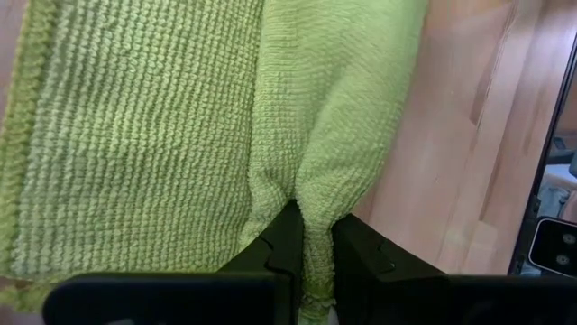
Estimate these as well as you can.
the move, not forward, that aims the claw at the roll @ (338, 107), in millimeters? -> You'd go 4 mm right and 42 mm up.
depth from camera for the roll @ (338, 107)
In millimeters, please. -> Around 85 mm.
